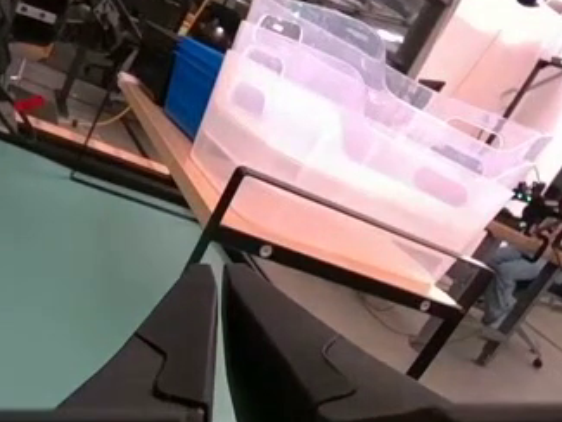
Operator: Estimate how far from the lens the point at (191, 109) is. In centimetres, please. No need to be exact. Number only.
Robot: 49
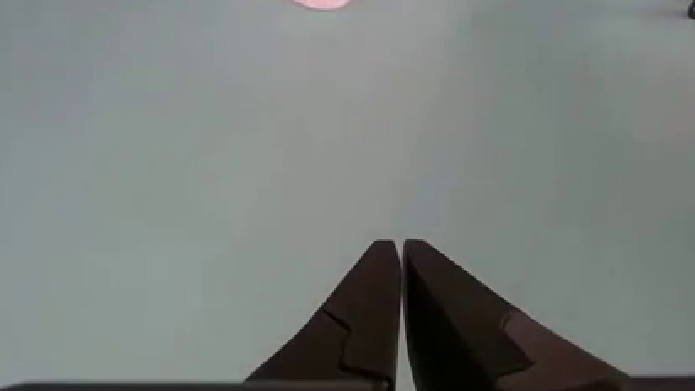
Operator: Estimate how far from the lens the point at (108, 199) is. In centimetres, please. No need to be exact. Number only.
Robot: 30
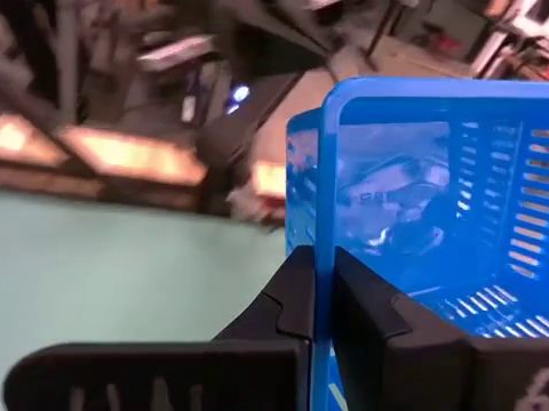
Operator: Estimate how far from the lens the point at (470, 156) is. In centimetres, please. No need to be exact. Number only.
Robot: 20
